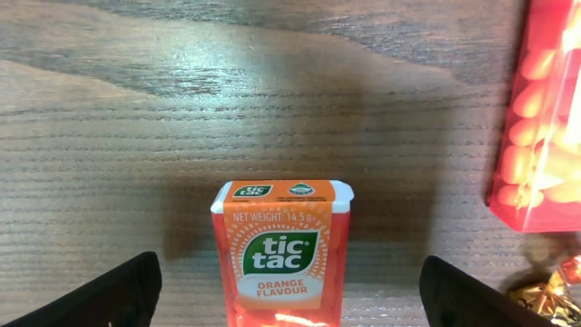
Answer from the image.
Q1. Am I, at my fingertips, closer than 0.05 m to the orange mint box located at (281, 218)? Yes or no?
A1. yes

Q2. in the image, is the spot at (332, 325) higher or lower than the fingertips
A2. lower

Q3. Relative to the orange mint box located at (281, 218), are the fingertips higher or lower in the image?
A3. lower

